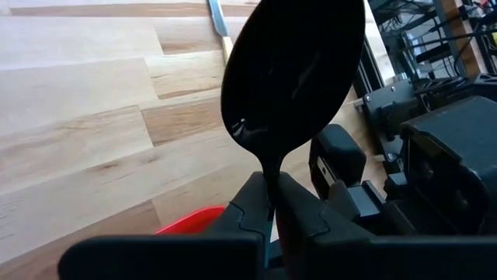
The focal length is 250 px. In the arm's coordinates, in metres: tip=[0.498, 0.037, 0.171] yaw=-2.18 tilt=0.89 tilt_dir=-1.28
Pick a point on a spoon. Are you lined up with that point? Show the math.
Spoon: at (291, 78)
Spot straight below the gripper: (156, 205)
Offset right in the picture: about -0.011 m, ignoring height (the point only appears right of the landing spot because of the viewpoint)
Offset up in the picture: about 0.038 m
Picture right, in the arm's axes = (cos(yaw), sin(yaw)) = (cos(-2.18), sin(-2.18)) = (-0.572, -0.820)
Picture up, in the arm's axes = (-sin(yaw), cos(yaw)) = (0.820, -0.572)
Move = offset right * picture right + offset up * picture up = -0.011 * (-0.572, -0.820) + 0.038 * (0.820, -0.572) = (0.037, -0.013) m
New position = tip + move = (0.498, 0.037) + (0.037, -0.013) = (0.535, 0.024) m
Length of the move = sqrt(0.037^2 + (-0.013)^2) = 0.039 m
Lined up (within 0.02 m)? 0.039 >= 0.02, so no
